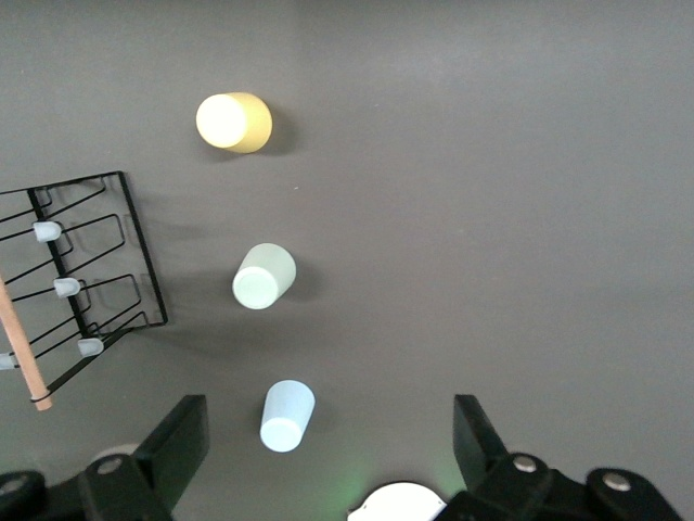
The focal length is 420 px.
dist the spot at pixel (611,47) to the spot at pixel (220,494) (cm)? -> I get 88.2 cm.
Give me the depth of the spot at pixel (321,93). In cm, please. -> Approximately 53.1 cm.
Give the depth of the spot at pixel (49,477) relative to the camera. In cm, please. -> 71.2 cm or so.
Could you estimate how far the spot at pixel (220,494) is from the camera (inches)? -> 28.2 in.
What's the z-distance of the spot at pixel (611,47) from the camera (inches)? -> The depth is 20.0 in.
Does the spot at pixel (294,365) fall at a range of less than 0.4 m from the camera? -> no
